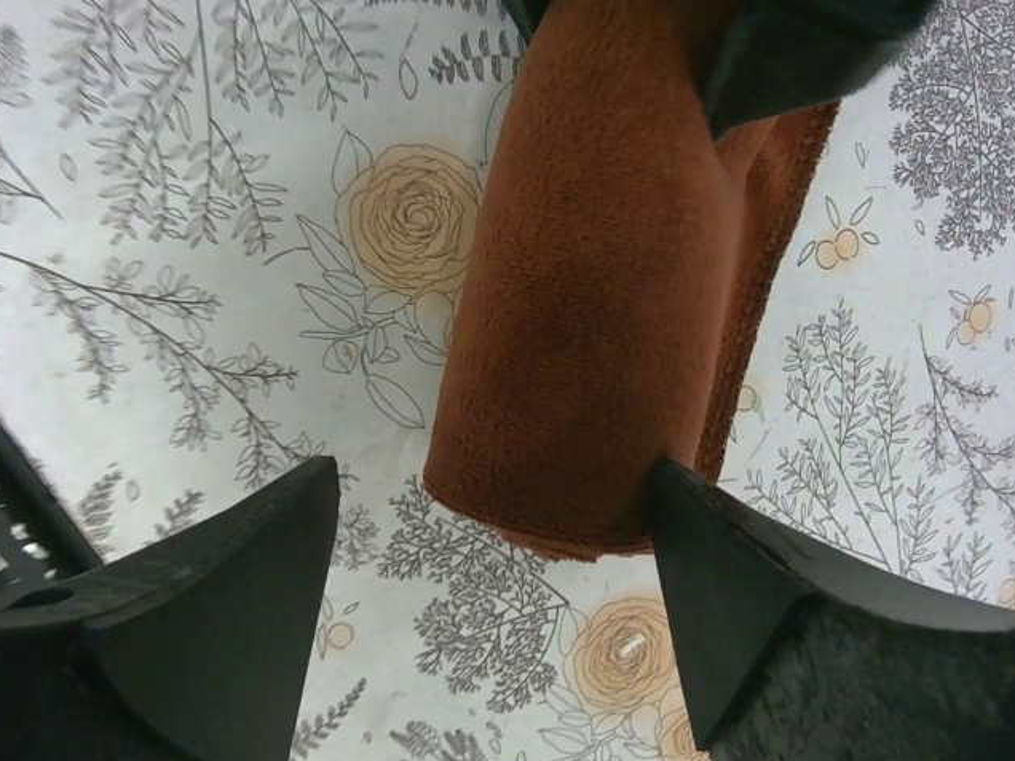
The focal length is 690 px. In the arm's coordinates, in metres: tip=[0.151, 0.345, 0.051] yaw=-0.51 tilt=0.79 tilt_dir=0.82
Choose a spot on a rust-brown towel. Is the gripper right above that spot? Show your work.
Rust-brown towel: pixel (635, 219)
Spot straight below the gripper: (490, 471)
Gap right in the image ≈ 0.028 m
Gap up in the image ≈ 0.053 m
Image right, in the arm's axes = (cos(yaw), sin(yaw)) = (cos(-0.51), sin(-0.51)) = (0.873, -0.488)
Image up, in the arm's axes = (-sin(yaw), cos(yaw)) = (0.488, 0.873)
Move = gap right * image right + gap up * image up = 0.028 * (0.873, -0.488) + 0.053 * (0.488, 0.873) = (0.050, 0.033) m
New position = tip + move = (0.151, 0.345) + (0.050, 0.033) = (0.201, 0.378) m
Length of the move = sqrt(0.050^2 + 0.033^2) = 0.060 m
Lined up (within 0.02 m)? 0.060 >= 0.02, so no
